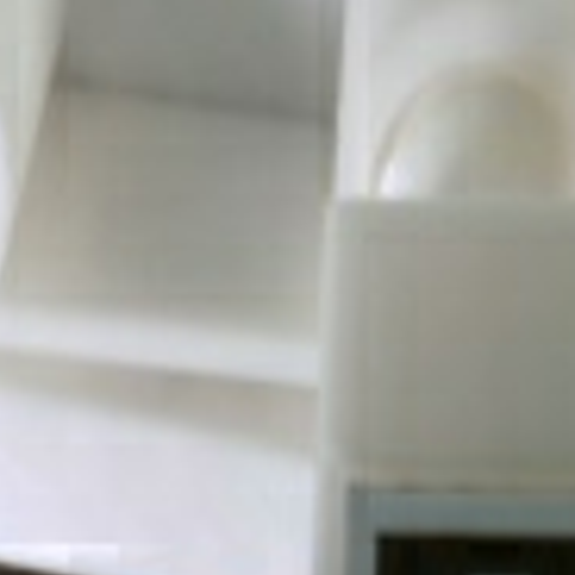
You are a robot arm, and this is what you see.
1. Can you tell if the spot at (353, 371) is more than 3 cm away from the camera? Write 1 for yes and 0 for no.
1
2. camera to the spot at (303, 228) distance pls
13.6 cm
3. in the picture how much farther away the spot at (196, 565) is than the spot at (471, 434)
6.5 cm
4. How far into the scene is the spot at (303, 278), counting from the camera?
13.2 cm
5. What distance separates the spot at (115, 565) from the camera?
14.2 cm
